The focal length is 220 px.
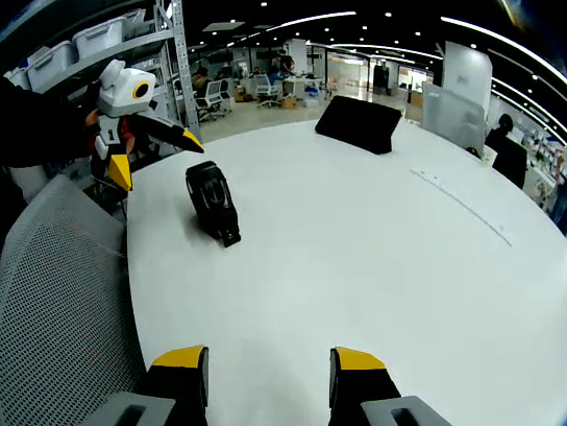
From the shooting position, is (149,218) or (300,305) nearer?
(300,305)

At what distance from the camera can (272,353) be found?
0.16 meters

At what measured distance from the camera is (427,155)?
1.734ft

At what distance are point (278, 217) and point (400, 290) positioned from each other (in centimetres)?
18.4

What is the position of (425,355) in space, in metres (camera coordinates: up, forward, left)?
(-0.129, 0.146, -0.141)

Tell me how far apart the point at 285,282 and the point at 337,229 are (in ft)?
0.35

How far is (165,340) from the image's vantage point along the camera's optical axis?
0.17m

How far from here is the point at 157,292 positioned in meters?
0.21

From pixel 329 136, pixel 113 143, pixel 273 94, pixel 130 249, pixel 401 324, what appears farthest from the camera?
pixel 273 94

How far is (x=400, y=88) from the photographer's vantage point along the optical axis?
14.283 ft

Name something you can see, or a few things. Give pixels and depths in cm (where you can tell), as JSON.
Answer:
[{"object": "grey mesh chair", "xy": [52, 317]}, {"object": "tape measure", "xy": [213, 198], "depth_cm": 26.1}]

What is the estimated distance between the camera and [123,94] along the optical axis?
0.689 ft

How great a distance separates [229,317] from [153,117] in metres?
0.30

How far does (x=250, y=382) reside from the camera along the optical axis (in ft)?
0.46

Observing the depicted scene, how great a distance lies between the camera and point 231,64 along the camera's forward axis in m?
4.23

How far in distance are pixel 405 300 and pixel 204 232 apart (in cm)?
26.5

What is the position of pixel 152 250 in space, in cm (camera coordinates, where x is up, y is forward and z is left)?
(-4.7, 26.4, 18.0)

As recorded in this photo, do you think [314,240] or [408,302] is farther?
[314,240]
